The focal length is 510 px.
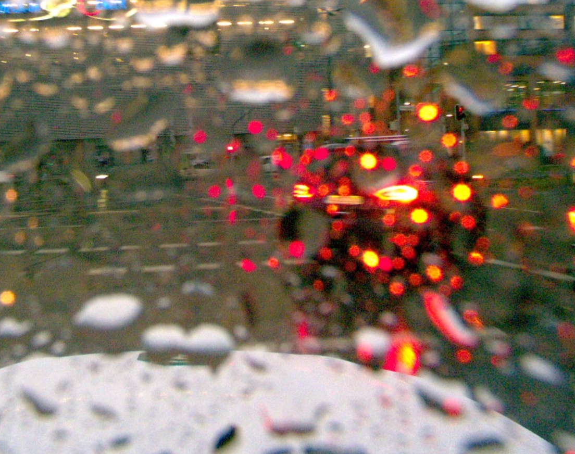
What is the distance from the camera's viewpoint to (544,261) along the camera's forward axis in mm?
8198

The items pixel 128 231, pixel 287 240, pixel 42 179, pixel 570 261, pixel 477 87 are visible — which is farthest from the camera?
pixel 477 87

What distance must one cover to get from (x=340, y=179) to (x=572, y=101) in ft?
60.3

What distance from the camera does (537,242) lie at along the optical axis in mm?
9587

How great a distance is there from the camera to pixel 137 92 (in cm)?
5263

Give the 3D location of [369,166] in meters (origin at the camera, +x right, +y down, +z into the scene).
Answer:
(0.95, -0.76, 6.67)

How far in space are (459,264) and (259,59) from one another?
168 ft

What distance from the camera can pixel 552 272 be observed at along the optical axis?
7.47 metres

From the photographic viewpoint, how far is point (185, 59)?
53351 millimetres

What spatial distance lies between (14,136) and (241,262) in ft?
173

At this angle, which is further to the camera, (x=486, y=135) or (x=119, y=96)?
(x=486, y=135)

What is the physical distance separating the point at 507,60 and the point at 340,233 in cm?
7008

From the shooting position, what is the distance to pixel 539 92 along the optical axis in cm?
7042

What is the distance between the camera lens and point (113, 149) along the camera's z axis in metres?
53.3

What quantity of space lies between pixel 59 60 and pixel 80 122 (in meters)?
7.23

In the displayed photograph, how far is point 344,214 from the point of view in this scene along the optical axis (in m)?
6.98

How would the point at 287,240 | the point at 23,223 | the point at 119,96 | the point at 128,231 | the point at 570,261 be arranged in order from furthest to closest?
the point at 119,96
the point at 23,223
the point at 128,231
the point at 570,261
the point at 287,240

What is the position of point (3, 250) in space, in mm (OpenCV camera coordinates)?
(-4679, 444, 7669)

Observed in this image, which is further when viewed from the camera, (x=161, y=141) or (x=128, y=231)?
(x=161, y=141)

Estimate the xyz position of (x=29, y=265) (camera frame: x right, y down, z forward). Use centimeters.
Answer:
(-376, 60, 688)

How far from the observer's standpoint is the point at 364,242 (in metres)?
6.95

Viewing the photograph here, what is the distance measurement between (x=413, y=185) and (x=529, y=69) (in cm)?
7093
